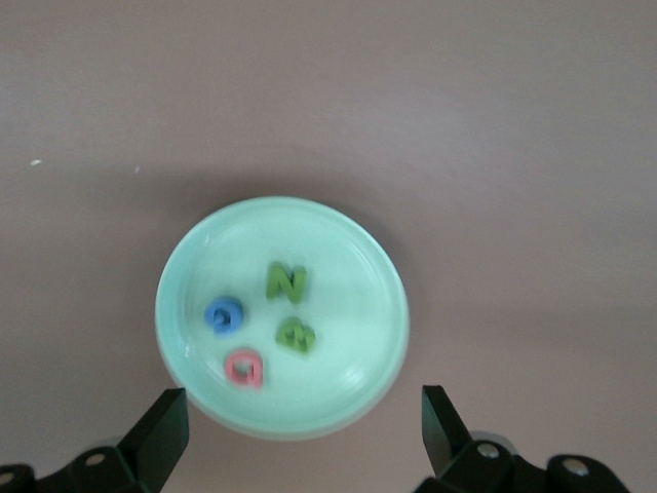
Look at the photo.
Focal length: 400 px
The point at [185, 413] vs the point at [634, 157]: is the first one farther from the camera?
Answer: No.
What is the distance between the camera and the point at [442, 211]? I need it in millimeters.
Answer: 315 millimeters.
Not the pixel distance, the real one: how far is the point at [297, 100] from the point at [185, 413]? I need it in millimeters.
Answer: 233 millimeters.
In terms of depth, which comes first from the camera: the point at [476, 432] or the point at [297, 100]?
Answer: The point at [297, 100].
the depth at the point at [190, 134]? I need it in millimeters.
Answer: 307 millimeters.
